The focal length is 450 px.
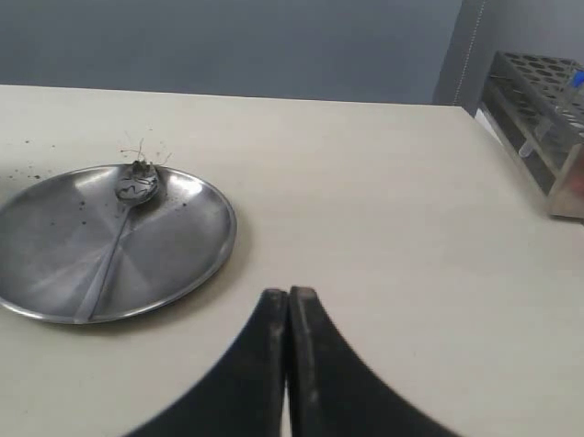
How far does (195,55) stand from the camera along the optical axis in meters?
0.848

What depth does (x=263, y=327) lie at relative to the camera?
9.4cm

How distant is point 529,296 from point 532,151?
8.32 inches

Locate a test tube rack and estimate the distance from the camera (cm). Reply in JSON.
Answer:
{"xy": [544, 117], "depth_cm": 49.4}

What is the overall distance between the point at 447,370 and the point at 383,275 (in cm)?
9.4

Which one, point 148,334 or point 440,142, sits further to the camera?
point 440,142

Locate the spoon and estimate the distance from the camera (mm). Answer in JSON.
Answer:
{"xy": [127, 204], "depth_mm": 421}

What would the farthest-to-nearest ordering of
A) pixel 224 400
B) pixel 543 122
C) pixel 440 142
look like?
pixel 440 142 > pixel 543 122 > pixel 224 400

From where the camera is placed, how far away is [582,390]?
1.056 feet

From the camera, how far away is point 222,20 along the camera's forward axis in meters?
0.813

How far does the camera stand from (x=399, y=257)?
16.22 inches

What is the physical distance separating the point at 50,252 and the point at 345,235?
25.3 centimetres

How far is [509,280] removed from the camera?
0.402m

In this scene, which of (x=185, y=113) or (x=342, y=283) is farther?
(x=185, y=113)

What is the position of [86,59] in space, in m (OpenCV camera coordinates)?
(-0.378, -0.294, 0.831)

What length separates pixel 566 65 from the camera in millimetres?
595

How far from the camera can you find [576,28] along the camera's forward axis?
0.807 meters

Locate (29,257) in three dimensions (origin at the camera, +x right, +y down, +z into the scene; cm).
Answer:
(-20.7, 3.1, 36.2)

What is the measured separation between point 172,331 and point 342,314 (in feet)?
0.418
